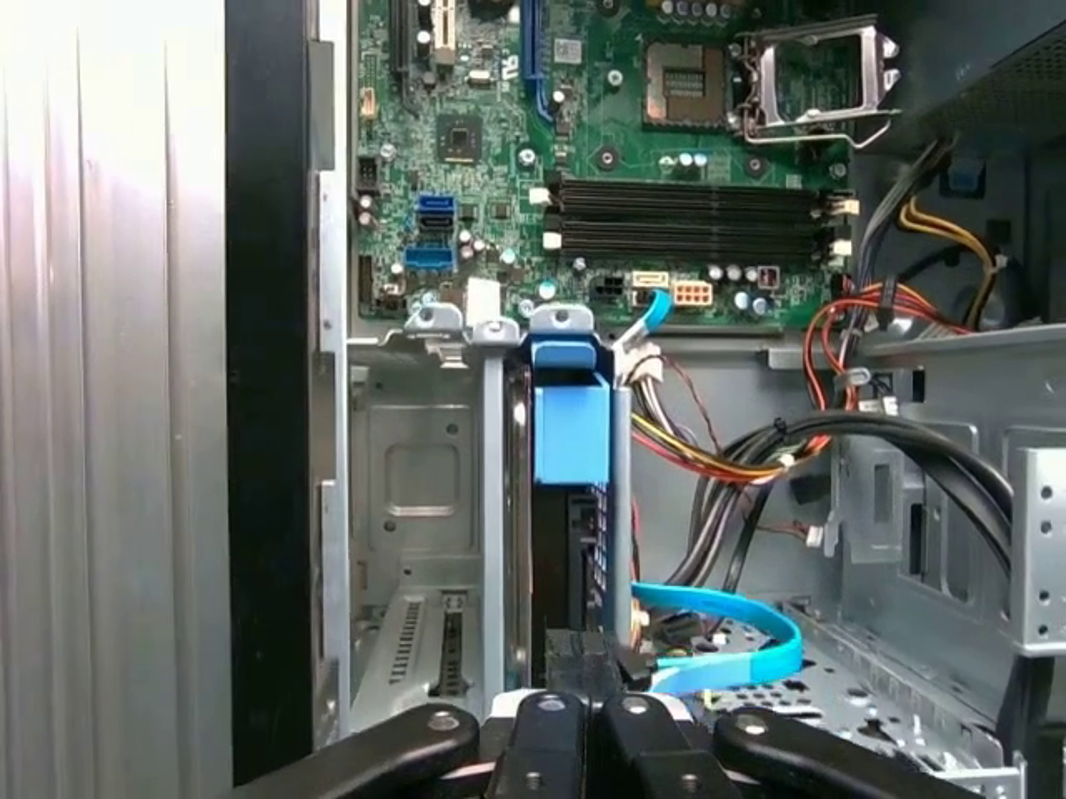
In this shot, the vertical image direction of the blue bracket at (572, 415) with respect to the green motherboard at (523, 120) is down.
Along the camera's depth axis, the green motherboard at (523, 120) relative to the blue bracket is farther.
